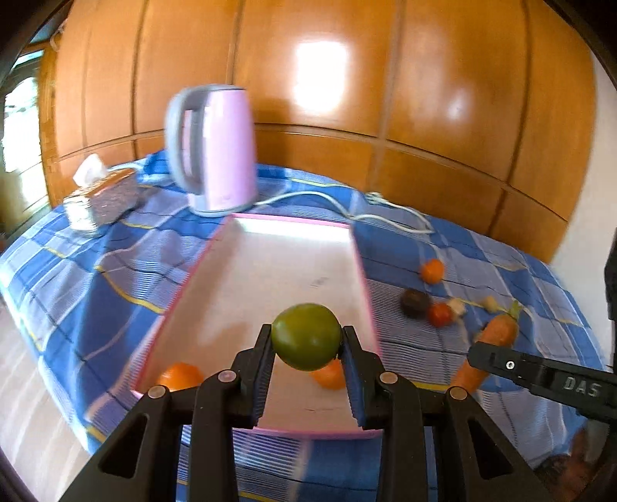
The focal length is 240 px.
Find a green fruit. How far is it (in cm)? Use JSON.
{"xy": [307, 336], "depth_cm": 9.8}
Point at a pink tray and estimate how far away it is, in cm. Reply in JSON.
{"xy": [293, 228], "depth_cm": 35.9}
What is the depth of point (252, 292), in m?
0.261
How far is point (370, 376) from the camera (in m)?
0.078
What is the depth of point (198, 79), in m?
0.428
